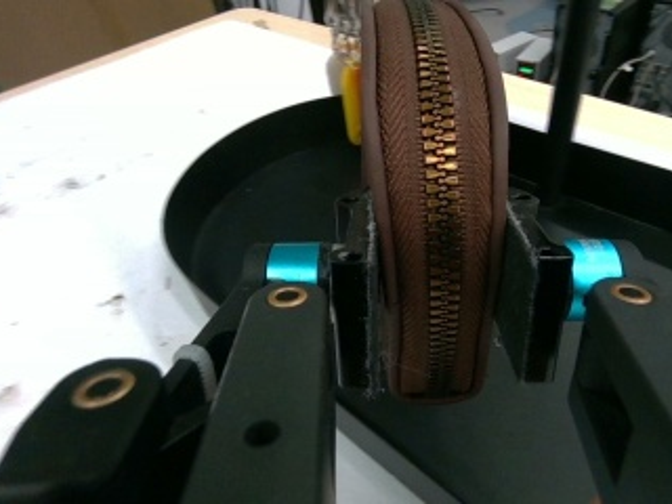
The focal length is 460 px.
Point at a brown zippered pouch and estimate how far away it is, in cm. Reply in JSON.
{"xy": [429, 190], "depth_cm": 9.1}
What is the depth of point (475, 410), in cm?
15.2
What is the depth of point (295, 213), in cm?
23.4
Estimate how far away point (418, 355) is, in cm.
10.3
